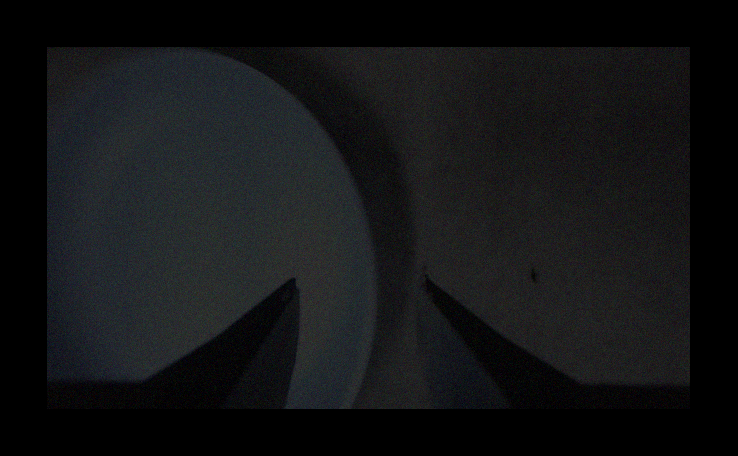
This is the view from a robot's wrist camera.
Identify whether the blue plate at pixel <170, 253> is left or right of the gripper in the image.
left
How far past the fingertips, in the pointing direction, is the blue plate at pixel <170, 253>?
0.114 m forward.
